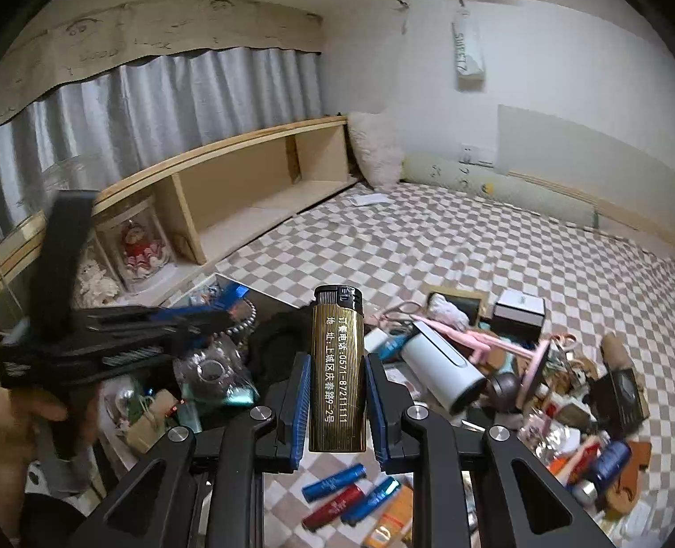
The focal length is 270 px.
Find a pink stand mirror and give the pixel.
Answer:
[530,372]

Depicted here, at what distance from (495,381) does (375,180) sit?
92.1 centimetres

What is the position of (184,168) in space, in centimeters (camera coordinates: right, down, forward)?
(-34.6, -24.7, 52.1)

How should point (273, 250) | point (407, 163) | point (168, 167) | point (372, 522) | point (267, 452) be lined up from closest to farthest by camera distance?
point (267, 452), point (372, 522), point (168, 167), point (273, 250), point (407, 163)

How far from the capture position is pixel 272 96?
99.4 cm

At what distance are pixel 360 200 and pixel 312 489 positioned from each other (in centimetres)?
89.5

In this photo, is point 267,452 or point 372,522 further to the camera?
point 372,522

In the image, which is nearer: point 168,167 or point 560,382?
point 560,382

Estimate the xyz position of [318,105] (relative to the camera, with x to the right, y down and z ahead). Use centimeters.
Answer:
(-9.9, -88.4, 123.6)

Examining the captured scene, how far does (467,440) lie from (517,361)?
36.9cm

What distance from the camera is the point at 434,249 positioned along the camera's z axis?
2.265 ft

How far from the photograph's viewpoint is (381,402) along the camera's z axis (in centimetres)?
8.0

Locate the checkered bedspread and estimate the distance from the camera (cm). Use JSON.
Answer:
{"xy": [468, 253], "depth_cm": 66.3}

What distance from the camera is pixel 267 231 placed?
2.628 ft

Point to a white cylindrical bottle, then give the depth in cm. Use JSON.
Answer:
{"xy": [441, 372], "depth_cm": 31.2}

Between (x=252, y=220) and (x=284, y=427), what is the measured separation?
858mm

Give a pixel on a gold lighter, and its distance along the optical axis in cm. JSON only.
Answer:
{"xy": [337, 377], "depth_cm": 11.0}

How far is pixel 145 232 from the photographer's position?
58.8cm

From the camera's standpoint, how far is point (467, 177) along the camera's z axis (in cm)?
100.3

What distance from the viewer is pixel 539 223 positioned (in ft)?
2.55

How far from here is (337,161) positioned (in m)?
1.06
